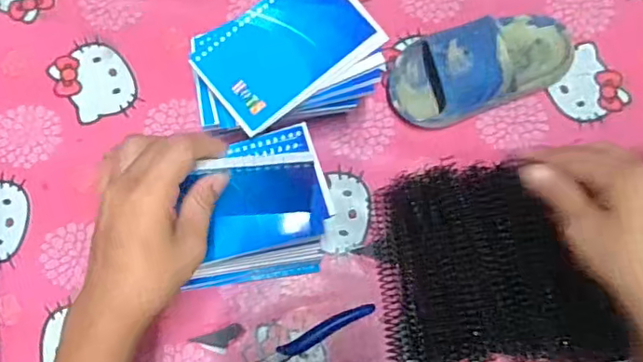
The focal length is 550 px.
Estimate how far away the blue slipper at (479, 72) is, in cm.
50.1
